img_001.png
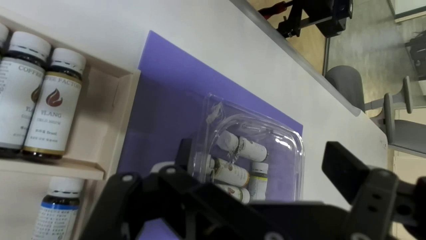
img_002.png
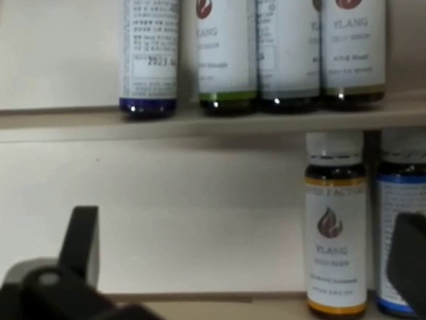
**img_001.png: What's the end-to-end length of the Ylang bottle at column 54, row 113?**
About 3.0 inches.

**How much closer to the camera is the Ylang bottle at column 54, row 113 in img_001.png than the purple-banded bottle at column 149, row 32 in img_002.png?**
1.8 inches.

